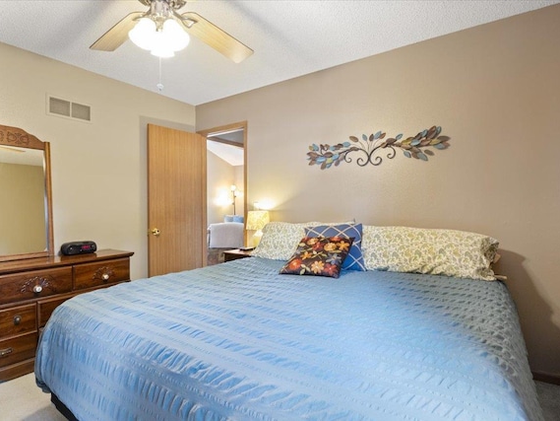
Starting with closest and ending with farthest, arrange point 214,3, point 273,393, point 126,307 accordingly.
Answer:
point 273,393 → point 126,307 → point 214,3

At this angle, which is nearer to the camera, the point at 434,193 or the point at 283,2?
the point at 283,2

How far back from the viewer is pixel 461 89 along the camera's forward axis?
8.41ft

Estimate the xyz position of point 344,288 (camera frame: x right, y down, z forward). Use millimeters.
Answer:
(368, 443, 1795)

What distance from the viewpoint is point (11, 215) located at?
2547mm

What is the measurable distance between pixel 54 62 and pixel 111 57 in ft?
1.83

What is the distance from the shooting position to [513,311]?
1.75 meters

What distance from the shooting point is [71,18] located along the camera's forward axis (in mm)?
2229

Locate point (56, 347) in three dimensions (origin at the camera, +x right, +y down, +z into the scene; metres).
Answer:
(-1.07, 0.65, 1.44)

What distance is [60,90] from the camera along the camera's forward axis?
9.50 feet

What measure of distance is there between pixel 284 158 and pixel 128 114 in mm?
1842

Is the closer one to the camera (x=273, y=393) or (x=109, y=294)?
(x=273, y=393)

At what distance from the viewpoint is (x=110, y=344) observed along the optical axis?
1.19 meters

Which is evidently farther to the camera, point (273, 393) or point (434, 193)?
point (434, 193)

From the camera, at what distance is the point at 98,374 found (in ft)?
3.93

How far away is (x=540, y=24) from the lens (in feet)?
7.55

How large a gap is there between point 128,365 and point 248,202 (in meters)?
2.77

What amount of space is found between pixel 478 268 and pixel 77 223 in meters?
3.42

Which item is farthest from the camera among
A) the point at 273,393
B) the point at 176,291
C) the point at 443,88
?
the point at 443,88

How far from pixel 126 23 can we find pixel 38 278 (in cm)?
197

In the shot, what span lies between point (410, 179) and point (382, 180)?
0.24 m

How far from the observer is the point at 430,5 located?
7.27 feet

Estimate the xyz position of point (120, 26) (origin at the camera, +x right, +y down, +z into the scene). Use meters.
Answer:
(-0.94, -1.08, 1.80)
